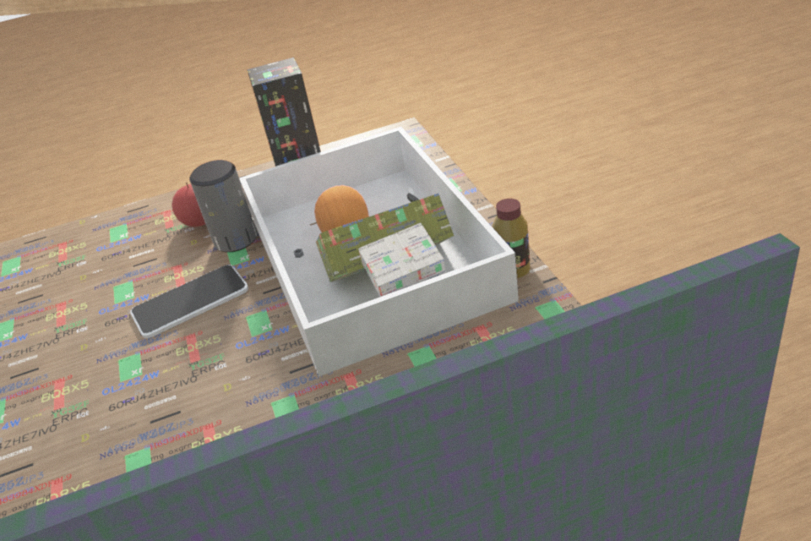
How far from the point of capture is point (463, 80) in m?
3.144

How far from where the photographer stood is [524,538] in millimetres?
623

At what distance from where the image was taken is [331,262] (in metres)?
0.944

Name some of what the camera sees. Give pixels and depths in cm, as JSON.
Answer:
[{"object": "box", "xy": [402, 260], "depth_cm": 90.6}]

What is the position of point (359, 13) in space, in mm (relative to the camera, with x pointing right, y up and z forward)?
(-240, 1339, 3975)

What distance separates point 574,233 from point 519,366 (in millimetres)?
1770

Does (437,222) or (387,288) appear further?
(437,222)

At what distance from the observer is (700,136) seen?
2.532 metres

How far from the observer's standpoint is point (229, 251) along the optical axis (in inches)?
43.83

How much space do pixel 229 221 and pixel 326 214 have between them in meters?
0.149

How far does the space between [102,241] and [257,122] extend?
201.4 centimetres

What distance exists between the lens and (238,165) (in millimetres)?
2858

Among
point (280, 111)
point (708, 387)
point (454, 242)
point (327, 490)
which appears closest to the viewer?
point (327, 490)

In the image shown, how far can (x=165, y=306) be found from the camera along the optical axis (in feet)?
3.367

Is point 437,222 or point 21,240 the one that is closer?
point 437,222

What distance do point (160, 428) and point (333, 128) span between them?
2243mm

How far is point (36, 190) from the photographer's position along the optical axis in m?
2.941

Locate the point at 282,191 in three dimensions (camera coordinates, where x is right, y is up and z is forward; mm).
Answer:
(-188, 121, 1165)
